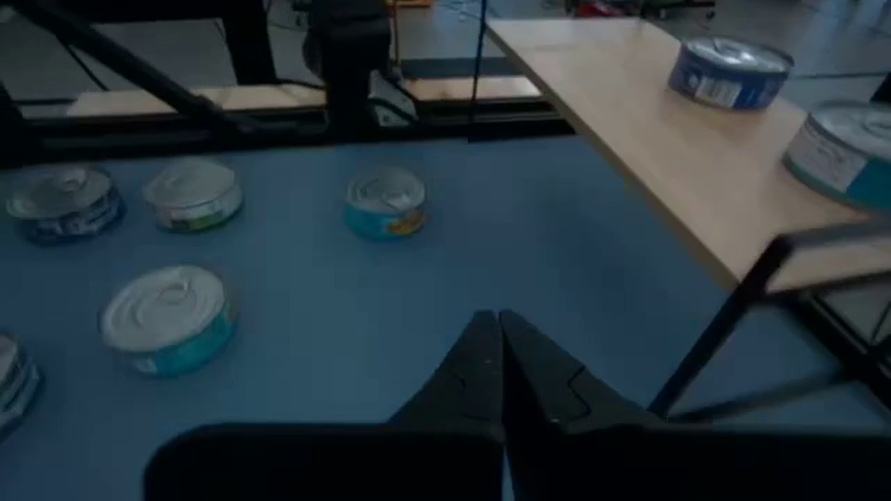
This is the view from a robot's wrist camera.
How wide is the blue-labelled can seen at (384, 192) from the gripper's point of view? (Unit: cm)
7 cm
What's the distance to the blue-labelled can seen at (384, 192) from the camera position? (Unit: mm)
446 mm
